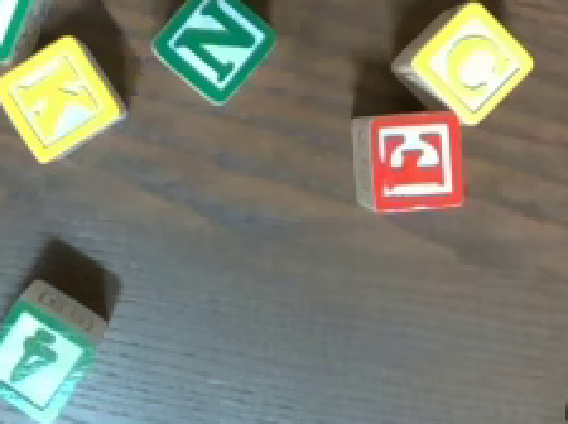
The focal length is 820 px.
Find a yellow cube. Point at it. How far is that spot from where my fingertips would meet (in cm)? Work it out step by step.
Where the fingertips would meet: pixel (216, 397), depth ≈ 9.5 cm
Yellow cube: pixel (59, 102), depth ≈ 25.6 cm
Forward = object depth - fingertip depth = 25.6 - 9.5 = 16.1 cm
Right of the fingertips ≈ -5.1 cm
Down from the fingertips ≈ -3.5 cm
Straight-line distance = sqrt(forward^2 + right^2 + down^2) = sqrt(16.1^2 + (-5.1)^2 + (-3.5)^2) = 17.2 cm
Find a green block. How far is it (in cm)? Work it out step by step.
Position in the image: (215, 39)
Edge pixels: (183, 80), (246, 5)
Size in pixels = sqrt((246 - 183)^2 + (80 - 5)^2) = 98 px
Actual size ≈ 3.1 cm
Distance from the camera = focal length * actual size / size in pixels = 820 * 3.1 / 98 = 25.9 cm
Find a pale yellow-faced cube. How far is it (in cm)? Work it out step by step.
Position in the image: (463, 66)
Edge pixels: (428, 28), (501, 101)
Size in pixels = sqrt((501 - 428)^2 + (101 - 28)^2) = 103 px
Actual size ≈ 3.3 cm
Distance from the camera = focal length * actual size / size in pixels = 820 * 3.3 / 103 = 26.3 cm
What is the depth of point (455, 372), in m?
0.290
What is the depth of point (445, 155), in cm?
26.1
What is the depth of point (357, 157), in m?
0.286
